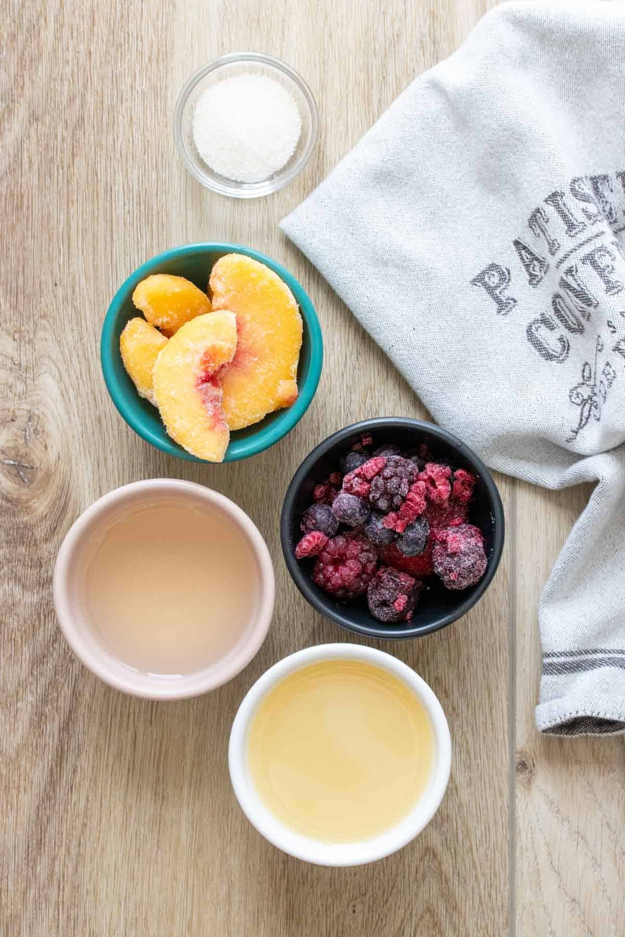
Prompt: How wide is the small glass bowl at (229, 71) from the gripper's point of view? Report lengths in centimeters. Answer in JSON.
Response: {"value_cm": 7.9}

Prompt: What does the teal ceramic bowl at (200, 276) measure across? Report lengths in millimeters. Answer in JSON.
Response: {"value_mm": 113}

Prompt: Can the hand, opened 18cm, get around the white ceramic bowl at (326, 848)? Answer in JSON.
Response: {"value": true}

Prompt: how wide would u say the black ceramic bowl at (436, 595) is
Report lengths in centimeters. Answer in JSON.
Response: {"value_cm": 11.5}

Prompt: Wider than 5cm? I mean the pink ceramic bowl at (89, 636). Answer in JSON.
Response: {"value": true}

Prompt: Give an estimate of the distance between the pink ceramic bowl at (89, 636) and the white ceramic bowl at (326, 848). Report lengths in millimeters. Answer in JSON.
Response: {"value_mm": 162}

